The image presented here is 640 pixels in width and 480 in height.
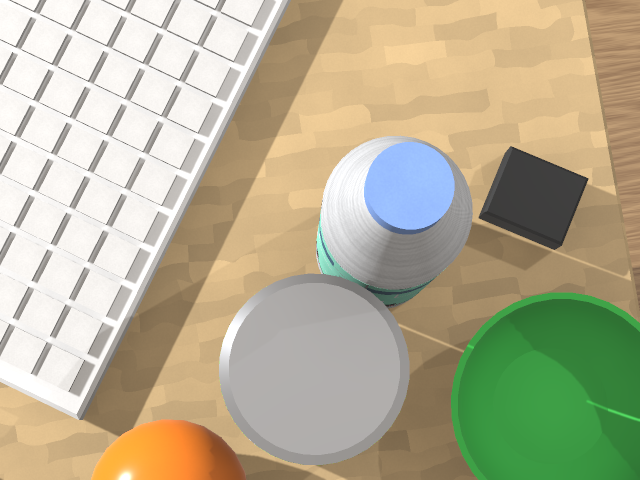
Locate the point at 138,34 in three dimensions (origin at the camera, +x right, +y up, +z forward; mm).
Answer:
(-85, 97, 608)

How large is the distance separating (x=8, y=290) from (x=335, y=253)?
18.1 centimetres

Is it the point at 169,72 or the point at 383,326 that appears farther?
the point at 169,72

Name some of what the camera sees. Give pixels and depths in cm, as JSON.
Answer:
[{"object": "bowl", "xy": [551, 392], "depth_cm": 60.3}, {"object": "bottle", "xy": [393, 217], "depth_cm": 43.5}]

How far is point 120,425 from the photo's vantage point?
23.67 inches

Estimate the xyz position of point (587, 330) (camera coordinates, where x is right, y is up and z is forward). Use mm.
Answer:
(124, -42, 598)

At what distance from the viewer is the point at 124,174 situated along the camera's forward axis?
59.9cm

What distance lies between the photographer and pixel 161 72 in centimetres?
60.9

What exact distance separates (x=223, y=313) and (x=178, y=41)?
130 mm

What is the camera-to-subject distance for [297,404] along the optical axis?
495mm

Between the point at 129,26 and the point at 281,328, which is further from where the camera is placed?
the point at 129,26

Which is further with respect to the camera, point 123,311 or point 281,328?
point 123,311

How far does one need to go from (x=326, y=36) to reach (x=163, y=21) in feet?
0.259

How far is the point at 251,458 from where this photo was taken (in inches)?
23.64

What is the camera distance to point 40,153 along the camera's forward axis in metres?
0.602

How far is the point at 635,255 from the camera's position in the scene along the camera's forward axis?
1.331 m

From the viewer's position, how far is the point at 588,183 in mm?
620

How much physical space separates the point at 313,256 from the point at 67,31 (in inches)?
6.20
